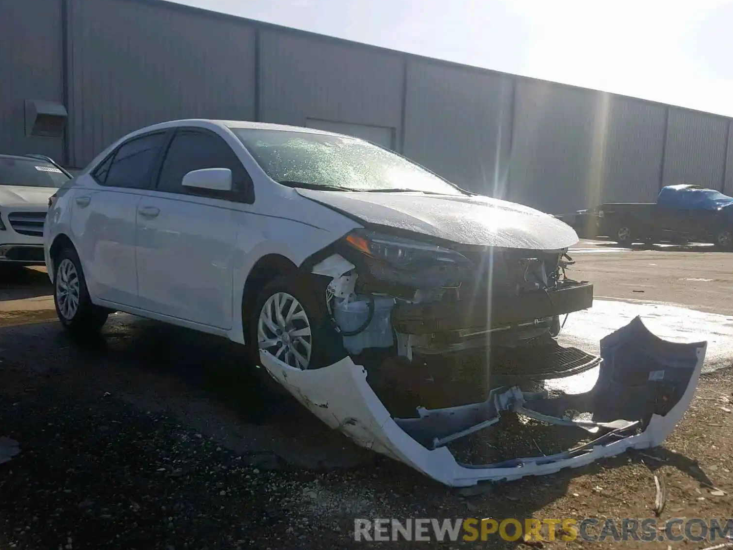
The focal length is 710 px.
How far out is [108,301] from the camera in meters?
5.14

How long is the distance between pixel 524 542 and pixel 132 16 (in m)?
19.3

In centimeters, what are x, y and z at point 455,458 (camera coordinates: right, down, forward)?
(39, 80, 311)

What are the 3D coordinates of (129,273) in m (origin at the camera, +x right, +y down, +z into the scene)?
(-1.62, -0.01, 4.84)

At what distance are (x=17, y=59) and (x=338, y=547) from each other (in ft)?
60.3

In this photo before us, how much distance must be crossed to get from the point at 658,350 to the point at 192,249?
8.83ft

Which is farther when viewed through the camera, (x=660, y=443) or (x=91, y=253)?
(x=91, y=253)

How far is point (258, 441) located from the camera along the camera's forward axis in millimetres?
3344

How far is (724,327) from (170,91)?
54.8ft

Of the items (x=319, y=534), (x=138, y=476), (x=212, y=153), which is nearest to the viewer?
(x=319, y=534)

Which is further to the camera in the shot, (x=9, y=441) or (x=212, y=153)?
(x=212, y=153)

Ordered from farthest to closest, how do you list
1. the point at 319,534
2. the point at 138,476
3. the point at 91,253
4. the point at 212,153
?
the point at 91,253 → the point at 212,153 → the point at 138,476 → the point at 319,534

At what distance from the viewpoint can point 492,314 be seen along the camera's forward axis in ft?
11.0

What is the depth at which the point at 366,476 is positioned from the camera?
2970 millimetres

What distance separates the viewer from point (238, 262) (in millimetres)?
3887

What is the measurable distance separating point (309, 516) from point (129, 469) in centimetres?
87

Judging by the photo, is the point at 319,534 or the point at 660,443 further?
the point at 660,443

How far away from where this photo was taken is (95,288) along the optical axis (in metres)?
5.24

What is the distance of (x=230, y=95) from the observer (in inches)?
815

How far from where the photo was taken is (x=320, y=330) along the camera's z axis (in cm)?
336

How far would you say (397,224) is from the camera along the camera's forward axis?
130 inches

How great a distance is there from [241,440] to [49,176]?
7922 millimetres

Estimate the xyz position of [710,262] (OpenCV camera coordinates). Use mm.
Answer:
(6750, -240, 13925)
